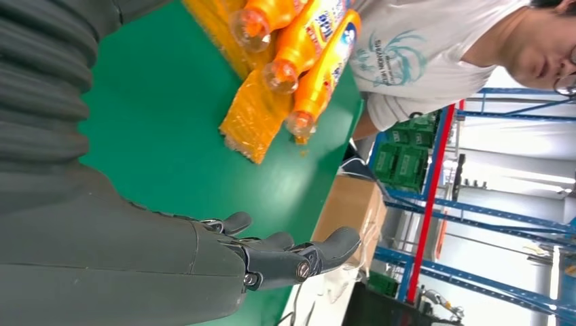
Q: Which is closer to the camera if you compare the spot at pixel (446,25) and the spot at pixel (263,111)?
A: spot at pixel (263,111)
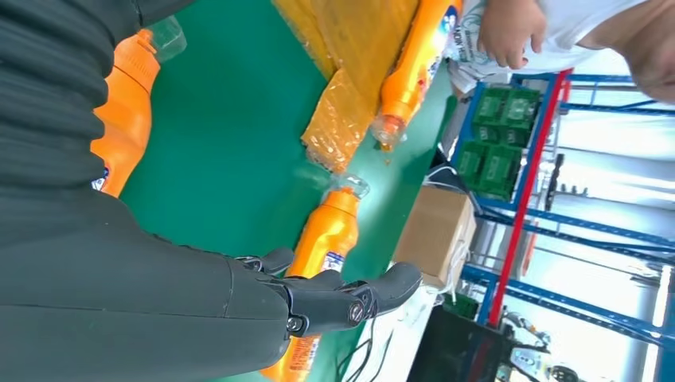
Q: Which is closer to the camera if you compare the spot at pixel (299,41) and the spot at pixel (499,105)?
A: spot at pixel (299,41)
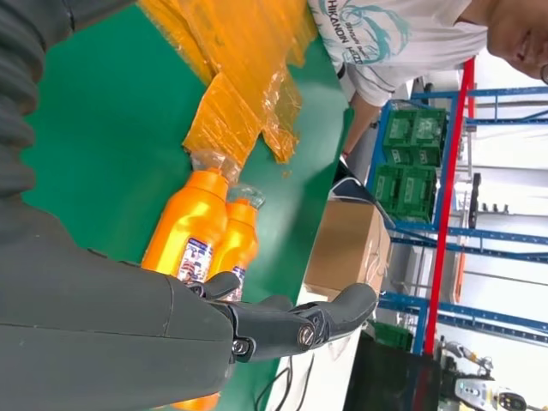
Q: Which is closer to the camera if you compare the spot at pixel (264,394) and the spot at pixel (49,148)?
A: spot at pixel (49,148)
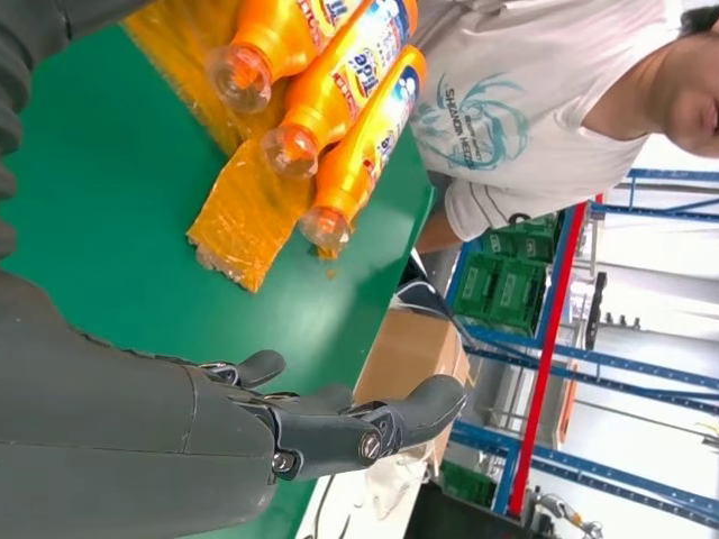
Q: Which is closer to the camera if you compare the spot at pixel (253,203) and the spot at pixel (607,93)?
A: spot at pixel (253,203)
